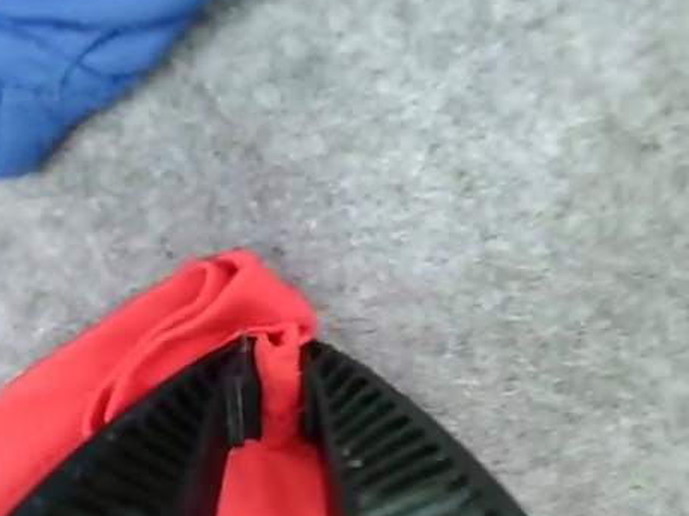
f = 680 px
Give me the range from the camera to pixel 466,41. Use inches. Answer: 3.9 inches.
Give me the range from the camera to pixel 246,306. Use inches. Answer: 4.5 inches.
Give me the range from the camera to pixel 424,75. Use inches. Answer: 4.0 inches.
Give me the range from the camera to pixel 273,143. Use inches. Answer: 4.2 inches.
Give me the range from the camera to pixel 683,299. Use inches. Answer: 4.8 inches.
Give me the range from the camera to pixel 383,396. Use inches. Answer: 4.2 inches.
